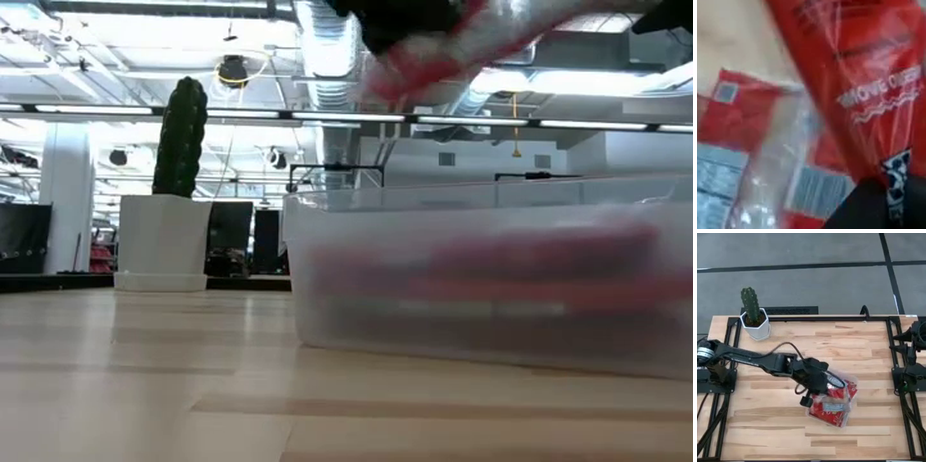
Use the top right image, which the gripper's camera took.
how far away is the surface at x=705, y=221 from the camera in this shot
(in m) 0.241 m
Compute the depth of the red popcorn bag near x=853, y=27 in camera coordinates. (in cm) 10.9 cm
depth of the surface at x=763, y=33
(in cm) 39.6 cm
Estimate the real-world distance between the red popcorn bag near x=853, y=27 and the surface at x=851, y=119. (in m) 0.024 m
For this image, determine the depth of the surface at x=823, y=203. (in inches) 9.7 in
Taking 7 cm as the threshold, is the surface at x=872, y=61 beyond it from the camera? yep
